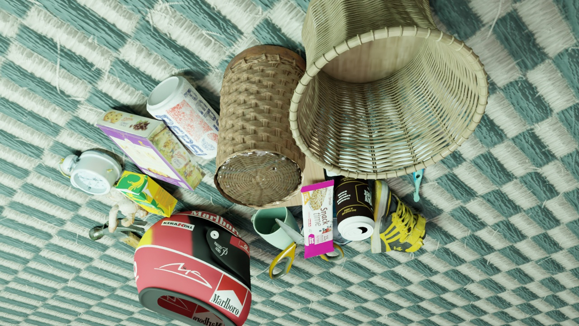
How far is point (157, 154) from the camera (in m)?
0.701
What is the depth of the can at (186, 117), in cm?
69.2
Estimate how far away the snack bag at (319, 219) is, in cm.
85.4
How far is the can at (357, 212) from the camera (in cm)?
82.7
